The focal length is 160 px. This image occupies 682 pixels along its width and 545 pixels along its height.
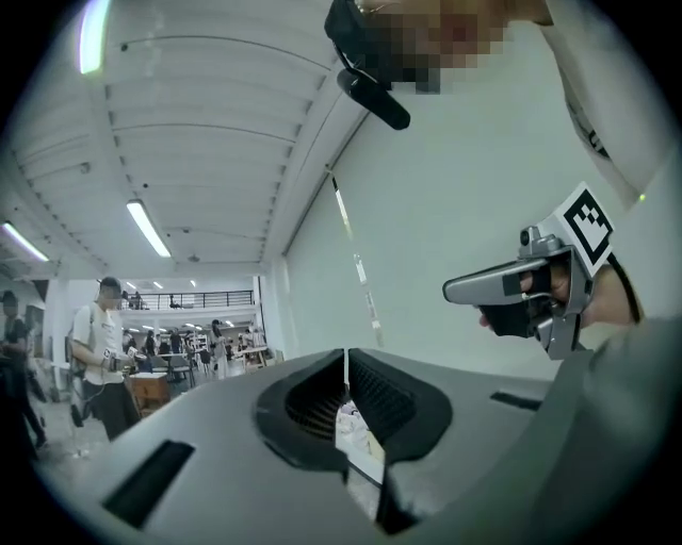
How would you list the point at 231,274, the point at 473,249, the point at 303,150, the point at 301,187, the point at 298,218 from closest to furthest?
the point at 473,249 → the point at 303,150 → the point at 301,187 → the point at 298,218 → the point at 231,274

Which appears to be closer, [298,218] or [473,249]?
[473,249]

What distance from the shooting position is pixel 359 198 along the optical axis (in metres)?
1.12

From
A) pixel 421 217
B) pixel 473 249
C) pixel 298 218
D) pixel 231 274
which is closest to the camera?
pixel 473 249

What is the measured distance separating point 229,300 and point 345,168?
5044mm

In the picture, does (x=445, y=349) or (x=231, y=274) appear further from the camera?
(x=231, y=274)

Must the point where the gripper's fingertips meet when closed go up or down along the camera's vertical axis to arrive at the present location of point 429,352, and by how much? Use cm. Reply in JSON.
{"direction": "down", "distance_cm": 35.3}

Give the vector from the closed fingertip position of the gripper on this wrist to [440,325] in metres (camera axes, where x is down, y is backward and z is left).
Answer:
(0.198, -0.546, -0.445)

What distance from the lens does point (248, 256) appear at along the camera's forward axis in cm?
323.7

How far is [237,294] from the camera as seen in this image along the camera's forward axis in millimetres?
4539

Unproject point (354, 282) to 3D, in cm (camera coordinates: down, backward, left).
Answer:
(8.7, -118.8, -8.9)

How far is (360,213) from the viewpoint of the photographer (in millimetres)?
1119

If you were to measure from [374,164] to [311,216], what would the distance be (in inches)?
41.42

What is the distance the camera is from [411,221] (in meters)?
0.78

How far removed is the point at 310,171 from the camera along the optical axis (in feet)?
4.79

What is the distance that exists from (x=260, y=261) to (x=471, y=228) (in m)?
3.90

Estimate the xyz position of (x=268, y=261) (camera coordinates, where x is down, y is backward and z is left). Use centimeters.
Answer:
(-20.1, -319.3, 155.9)

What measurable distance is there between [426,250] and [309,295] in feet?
4.86

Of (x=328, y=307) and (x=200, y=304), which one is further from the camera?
(x=200, y=304)

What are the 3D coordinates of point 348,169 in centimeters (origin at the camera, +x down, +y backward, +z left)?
(-85.6, -122.6, -5.6)

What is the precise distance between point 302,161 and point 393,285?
4.559ft

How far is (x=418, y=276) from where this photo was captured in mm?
763

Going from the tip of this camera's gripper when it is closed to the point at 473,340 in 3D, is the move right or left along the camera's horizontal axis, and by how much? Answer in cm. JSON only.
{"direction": "right", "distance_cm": 53.2}

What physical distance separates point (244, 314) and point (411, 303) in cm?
470.9

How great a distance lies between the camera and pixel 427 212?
702 millimetres

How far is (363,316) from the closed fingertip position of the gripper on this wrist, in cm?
103.0

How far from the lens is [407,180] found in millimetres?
780
